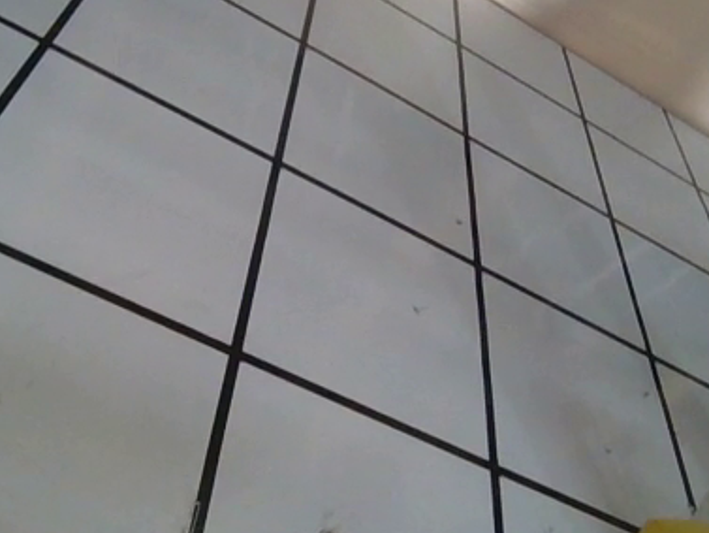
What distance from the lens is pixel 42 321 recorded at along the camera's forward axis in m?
0.20

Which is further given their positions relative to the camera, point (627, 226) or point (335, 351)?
point (627, 226)

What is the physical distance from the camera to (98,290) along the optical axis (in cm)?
21.3

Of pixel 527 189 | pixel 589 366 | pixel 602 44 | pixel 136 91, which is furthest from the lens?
pixel 602 44

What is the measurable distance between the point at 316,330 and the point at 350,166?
0.10 metres

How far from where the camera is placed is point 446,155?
0.38 meters

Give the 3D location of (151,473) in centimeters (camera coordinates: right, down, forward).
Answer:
(-5.3, 5.4, 18.7)

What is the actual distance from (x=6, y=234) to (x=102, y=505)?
0.09 m

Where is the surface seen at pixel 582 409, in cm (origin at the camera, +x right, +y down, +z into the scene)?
(9.0, 5.7, 31.0)

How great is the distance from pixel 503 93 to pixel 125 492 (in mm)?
362

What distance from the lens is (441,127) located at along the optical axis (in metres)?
0.40

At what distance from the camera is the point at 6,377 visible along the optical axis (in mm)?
180

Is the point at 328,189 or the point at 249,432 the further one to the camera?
the point at 328,189

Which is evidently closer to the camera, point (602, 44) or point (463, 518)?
point (463, 518)

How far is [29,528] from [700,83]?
59.3 cm

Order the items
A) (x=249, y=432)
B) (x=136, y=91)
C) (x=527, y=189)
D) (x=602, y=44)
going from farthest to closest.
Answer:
(x=602, y=44) → (x=527, y=189) → (x=136, y=91) → (x=249, y=432)

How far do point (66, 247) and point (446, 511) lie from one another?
143 millimetres

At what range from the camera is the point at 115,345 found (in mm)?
205

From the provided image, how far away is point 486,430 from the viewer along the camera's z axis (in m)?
0.27

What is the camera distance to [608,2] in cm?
56.5

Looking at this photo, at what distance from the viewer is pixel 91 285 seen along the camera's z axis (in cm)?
21.2

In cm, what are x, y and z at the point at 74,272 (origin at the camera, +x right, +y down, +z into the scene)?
(-8.3, 0.2, 21.1)

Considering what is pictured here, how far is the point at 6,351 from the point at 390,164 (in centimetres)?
20.6
